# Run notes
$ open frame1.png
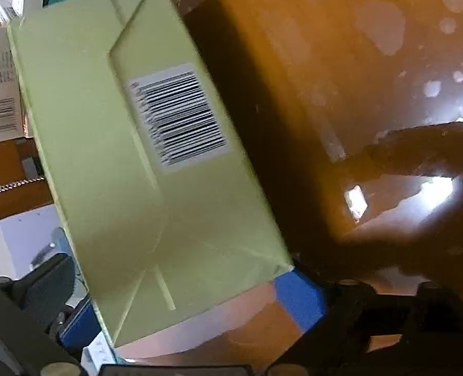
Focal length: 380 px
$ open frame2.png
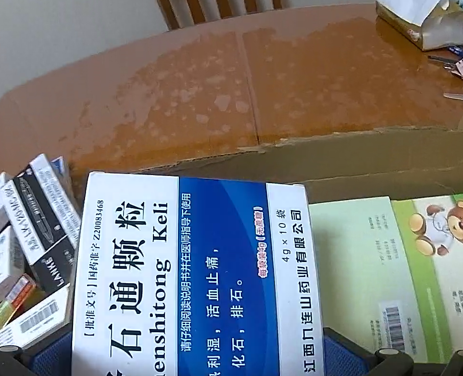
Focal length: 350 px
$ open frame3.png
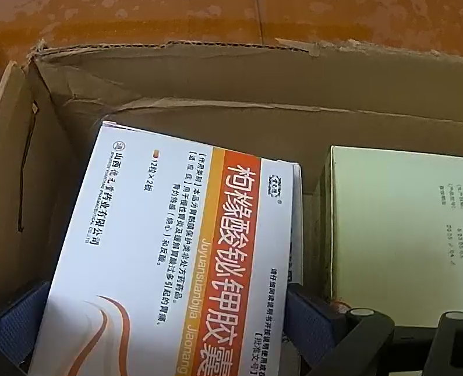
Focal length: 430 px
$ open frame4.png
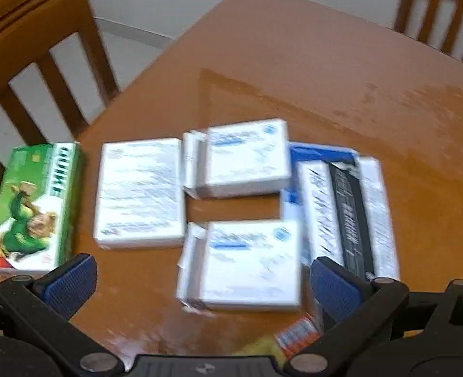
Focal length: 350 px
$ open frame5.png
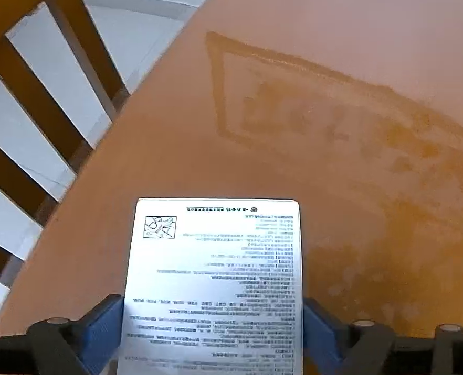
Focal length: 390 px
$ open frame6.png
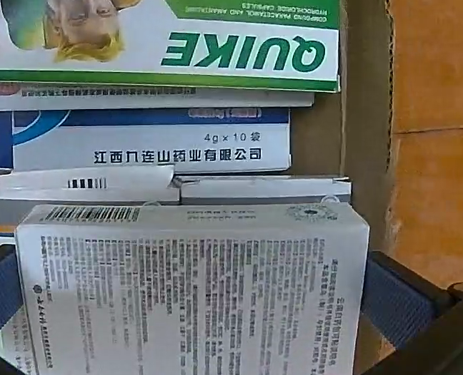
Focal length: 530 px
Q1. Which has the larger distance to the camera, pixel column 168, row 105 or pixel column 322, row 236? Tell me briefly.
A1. Pixel column 168, row 105.

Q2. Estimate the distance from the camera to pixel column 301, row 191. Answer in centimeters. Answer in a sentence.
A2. It's roughly 18.3 cm from the lens.

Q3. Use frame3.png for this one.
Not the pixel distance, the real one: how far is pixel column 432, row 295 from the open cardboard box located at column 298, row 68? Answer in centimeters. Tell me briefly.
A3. Approximately 10.2 cm.

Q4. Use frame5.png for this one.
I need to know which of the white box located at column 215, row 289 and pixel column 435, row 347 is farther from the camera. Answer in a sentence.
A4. The white box located at column 215, row 289 is farther.

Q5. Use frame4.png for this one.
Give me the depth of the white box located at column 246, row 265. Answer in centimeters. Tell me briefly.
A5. Around 24.6 cm.

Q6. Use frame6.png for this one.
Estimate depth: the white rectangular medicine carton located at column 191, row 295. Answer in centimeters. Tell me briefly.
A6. Somewhere near 13.3 cm.

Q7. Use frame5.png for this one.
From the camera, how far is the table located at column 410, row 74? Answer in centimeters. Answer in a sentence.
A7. The table located at column 410, row 74 sits about 21.0 cm away.

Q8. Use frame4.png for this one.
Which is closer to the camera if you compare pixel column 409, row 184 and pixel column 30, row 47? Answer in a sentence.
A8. Pixel column 409, row 184 is nearer.

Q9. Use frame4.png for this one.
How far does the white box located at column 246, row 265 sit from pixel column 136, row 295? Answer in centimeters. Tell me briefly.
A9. 9.0 cm

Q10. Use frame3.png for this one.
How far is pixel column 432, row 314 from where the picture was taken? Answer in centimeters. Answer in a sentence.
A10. I'd estimate 15.2 cm.

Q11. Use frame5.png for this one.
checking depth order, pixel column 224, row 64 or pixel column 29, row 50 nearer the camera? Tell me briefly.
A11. Looks like pixel column 224, row 64.

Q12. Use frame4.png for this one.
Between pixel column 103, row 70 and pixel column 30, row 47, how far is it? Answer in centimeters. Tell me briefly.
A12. Around 14.7 cm.

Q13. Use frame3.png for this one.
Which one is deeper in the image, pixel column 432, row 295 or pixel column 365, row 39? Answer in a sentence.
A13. Pixel column 365, row 39 is the more distant one.

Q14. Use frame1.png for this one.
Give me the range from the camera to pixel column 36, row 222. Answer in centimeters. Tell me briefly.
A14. Somewhere near 155.8 cm.

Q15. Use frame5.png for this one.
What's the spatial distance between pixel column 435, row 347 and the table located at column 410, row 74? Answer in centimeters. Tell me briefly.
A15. About 18.0 cm, straight-line.

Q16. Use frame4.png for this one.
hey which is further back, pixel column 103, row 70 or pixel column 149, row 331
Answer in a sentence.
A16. That's pixel column 103, row 70.

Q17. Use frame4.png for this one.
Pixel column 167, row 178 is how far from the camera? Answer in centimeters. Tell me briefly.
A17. Approximately 29.6 cm.

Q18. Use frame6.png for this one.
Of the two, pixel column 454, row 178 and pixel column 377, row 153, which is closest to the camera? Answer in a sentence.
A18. The closer one is pixel column 377, row 153.

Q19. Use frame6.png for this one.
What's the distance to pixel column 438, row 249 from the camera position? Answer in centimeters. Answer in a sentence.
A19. Pixel column 438, row 249 sits about 29.8 cm away.

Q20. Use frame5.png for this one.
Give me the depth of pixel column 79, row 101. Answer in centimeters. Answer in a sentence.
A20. Pixel column 79, row 101 sits about 123.3 cm away.

